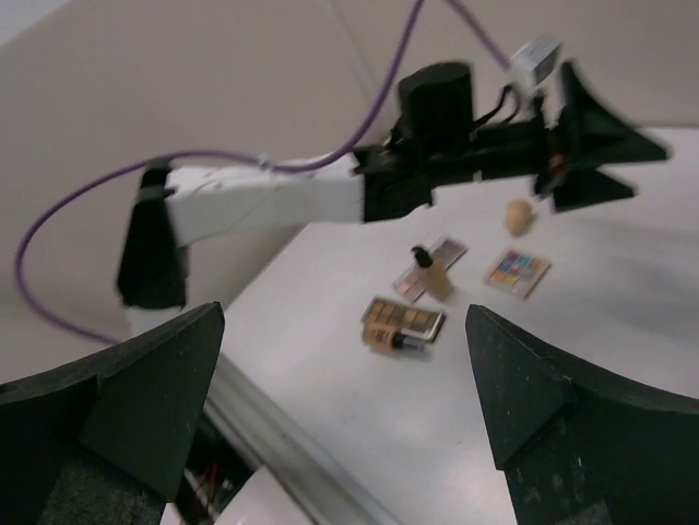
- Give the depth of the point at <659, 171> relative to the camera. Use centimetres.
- about 62.0 centimeters
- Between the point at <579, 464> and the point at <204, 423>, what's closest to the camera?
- the point at <579, 464>
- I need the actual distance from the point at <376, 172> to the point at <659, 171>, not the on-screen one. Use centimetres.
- about 47.6 centimeters
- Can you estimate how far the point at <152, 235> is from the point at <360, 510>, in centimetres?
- about 38.5 centimeters
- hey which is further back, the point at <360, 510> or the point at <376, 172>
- the point at <360, 510>
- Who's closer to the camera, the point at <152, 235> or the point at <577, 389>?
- the point at <577, 389>
